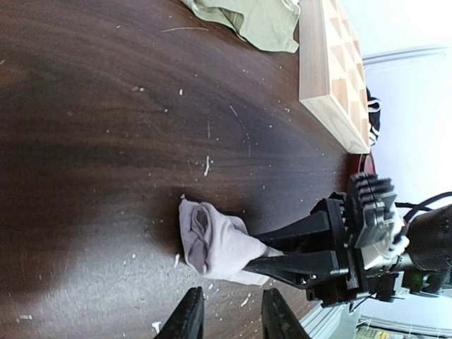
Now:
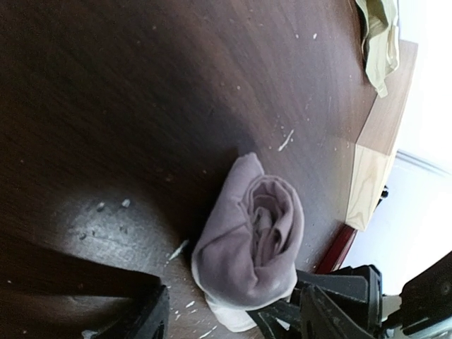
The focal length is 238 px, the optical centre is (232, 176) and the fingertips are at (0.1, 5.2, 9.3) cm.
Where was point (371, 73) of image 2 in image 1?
[269, 44]
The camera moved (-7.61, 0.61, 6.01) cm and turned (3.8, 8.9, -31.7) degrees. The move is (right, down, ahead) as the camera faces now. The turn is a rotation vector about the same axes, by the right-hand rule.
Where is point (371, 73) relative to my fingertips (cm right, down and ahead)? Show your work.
Same point in image 1: (269, 44)
Lens distortion: too large to triangulate
Depth ≈ 21.8 cm
Right of the camera ≈ 15.5 cm
Down from the camera ≈ -11.5 cm
Offset = (right, down, depth) - fingertips = (15.5, -11.5, 21.8) - (0.1, 5.2, 9.3) = (15.4, -16.7, 12.5) cm
Between the fingers? no
